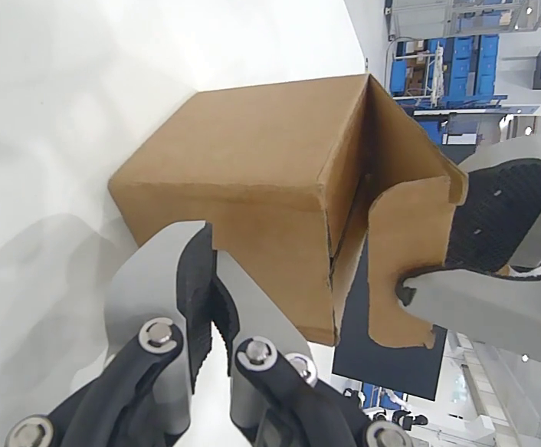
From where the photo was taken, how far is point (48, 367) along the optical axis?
110 mm

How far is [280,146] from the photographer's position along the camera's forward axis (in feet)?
0.44

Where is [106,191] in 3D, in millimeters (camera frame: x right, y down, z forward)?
(-62, -13, 134)

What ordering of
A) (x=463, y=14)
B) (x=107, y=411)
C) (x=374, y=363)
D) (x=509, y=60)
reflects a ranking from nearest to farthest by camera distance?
(x=107, y=411) < (x=374, y=363) < (x=463, y=14) < (x=509, y=60)

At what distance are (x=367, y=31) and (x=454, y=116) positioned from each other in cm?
318.5

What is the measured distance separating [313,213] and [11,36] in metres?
0.10

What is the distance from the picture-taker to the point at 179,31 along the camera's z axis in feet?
0.56

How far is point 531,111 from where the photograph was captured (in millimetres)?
6450

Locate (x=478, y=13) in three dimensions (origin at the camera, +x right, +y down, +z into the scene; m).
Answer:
(2.791, -2.826, 5.464)

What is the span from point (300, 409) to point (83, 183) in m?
0.10

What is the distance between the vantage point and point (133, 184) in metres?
0.13

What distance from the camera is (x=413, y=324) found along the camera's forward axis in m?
0.15

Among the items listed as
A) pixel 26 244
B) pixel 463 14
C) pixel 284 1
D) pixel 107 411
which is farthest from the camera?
pixel 463 14

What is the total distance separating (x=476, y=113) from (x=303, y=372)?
766.3 cm

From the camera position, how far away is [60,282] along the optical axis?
11.5 cm

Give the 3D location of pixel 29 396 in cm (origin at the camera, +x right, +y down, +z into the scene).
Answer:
(-7.8, 5.6, 10.3)

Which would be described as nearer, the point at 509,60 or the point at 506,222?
the point at 506,222

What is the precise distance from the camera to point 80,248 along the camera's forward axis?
0.12m

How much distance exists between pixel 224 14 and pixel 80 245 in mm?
154

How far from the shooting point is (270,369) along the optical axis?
3.21 inches

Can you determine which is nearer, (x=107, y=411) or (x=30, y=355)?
(x=107, y=411)

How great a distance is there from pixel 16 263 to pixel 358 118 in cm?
13.5

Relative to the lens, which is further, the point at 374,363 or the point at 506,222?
the point at 374,363
